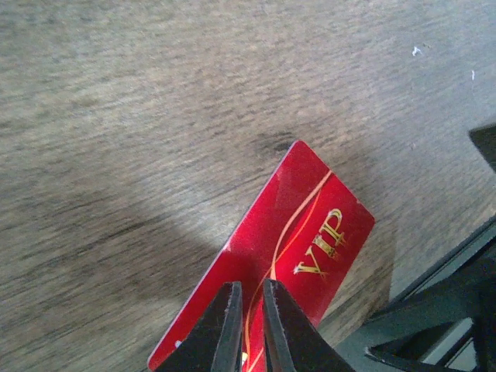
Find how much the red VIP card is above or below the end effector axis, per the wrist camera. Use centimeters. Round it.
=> Up by 1 cm.
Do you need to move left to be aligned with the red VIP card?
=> No.
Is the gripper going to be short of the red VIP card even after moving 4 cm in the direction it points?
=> No.
